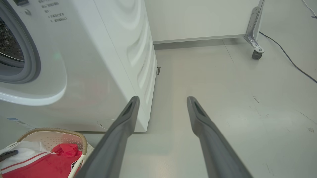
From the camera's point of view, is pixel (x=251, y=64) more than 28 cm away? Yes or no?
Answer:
Yes.
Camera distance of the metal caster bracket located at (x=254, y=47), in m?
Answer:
Approximately 0.68 m.
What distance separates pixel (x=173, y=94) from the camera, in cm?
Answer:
Approximately 62 cm.
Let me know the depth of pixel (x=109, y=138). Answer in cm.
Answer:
Approximately 7 cm.
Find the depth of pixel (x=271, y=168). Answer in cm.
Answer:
Approximately 35 cm.
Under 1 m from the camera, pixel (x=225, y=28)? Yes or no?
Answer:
Yes.
